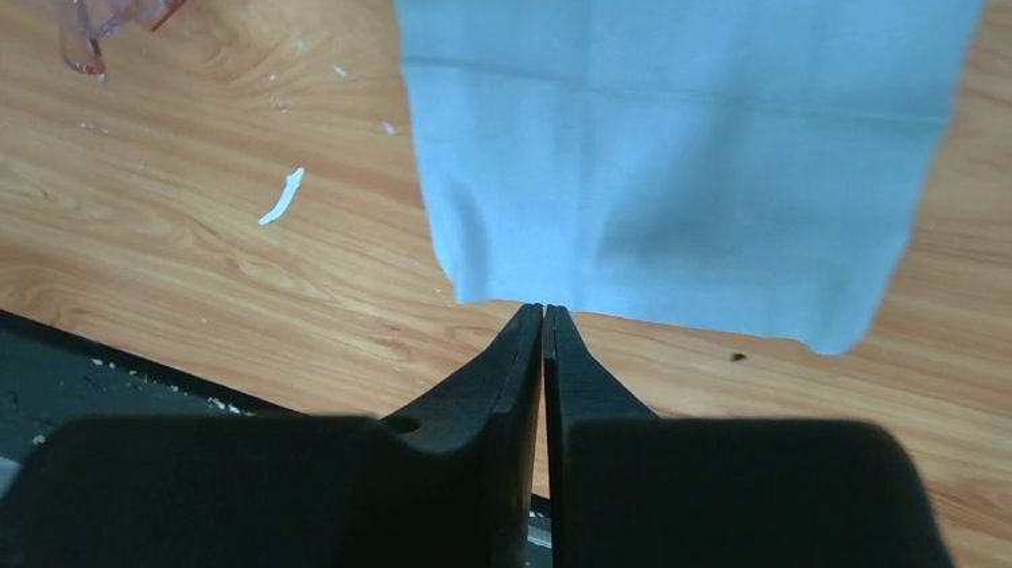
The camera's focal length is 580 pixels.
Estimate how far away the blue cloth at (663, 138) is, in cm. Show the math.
Physical size ≈ 14.0 cm
Endpoints: (413, 138), (941, 138)
Size in pixels = 941 − 413 = 528 px
Distance = focal length × physical size / size in pixels = 580 × 14.0 / 528 = 15.4 cm
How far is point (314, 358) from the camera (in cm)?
23.7
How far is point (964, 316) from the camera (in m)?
0.16
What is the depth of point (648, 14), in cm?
14.0
